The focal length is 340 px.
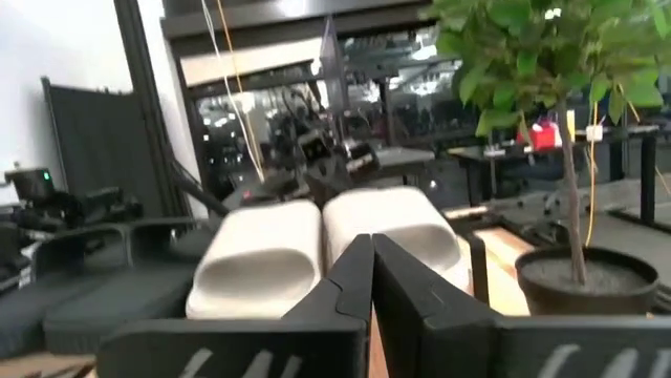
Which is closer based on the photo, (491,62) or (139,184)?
(491,62)

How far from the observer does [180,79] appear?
3716 mm

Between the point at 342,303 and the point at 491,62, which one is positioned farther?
the point at 491,62

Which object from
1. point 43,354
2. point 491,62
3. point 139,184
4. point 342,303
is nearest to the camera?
point 342,303

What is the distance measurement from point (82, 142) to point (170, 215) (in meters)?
2.756

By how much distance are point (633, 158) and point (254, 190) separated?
443.1cm

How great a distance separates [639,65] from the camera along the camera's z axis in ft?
0.955

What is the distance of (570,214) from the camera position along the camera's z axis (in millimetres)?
347

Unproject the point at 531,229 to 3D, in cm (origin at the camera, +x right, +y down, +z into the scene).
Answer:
(39.0, 8.5, 69.7)

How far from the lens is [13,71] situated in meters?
2.542

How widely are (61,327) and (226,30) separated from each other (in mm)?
3891

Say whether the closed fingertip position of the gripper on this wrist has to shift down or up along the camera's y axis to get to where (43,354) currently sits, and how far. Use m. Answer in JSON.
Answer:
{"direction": "down", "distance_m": 0.085}

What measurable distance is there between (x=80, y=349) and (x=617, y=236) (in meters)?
3.555

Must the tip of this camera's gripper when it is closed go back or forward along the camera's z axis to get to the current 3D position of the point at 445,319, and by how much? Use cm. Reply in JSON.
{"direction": "back", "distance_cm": 5.2}

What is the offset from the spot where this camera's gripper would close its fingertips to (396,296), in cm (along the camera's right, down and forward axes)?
(0.1, 0.5, -3.6)

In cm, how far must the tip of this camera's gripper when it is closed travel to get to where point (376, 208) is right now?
16.6

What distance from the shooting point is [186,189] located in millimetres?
740

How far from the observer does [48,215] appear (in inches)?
27.78

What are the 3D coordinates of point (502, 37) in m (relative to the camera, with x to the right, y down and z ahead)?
(0.144, -0.135, 0.302)

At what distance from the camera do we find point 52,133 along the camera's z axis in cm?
270.8

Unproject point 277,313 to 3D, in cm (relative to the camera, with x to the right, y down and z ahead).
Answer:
(-4.5, 8.6, 23.3)

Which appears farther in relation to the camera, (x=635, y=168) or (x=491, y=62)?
(x=635, y=168)

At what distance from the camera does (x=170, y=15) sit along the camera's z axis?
3.515 metres

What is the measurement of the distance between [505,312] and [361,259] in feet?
1.497

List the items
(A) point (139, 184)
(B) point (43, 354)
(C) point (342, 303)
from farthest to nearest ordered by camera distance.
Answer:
(A) point (139, 184)
(B) point (43, 354)
(C) point (342, 303)

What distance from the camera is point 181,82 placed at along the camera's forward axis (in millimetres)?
3724

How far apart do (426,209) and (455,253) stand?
4.2 centimetres
